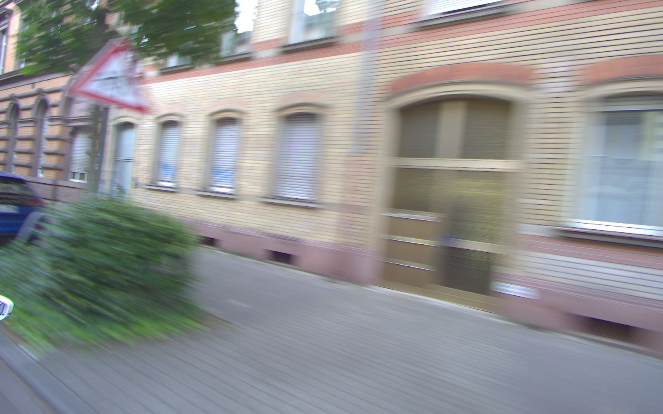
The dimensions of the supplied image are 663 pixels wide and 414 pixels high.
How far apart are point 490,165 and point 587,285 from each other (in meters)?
2.18

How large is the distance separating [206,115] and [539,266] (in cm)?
838

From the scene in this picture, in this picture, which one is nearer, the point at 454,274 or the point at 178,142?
the point at 454,274

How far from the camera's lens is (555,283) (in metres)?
4.97

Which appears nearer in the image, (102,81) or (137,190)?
(102,81)

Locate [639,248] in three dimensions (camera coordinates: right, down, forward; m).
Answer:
(4.05, 0.41, 4.49)

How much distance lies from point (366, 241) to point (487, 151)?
2576 millimetres

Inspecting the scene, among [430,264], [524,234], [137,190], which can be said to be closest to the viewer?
[524,234]

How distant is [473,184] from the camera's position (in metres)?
5.77

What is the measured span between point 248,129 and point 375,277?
4.58 m

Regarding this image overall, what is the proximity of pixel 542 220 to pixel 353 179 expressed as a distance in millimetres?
3217

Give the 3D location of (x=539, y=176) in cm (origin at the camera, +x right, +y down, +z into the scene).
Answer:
(311, -58, 513)

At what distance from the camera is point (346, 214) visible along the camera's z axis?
657 centimetres

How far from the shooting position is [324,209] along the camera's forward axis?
7054 mm

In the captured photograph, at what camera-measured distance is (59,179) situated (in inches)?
542

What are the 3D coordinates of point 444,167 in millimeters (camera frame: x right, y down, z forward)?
(1973, -833, 6042)

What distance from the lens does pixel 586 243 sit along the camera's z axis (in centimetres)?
480

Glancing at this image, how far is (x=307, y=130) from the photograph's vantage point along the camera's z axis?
7.62m

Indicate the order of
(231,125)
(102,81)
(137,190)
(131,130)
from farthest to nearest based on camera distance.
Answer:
1. (131,130)
2. (137,190)
3. (231,125)
4. (102,81)

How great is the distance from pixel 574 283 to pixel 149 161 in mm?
10872

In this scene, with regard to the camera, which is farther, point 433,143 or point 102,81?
point 433,143

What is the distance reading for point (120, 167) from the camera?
11436 mm

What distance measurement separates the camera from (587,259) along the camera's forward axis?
15.7 ft
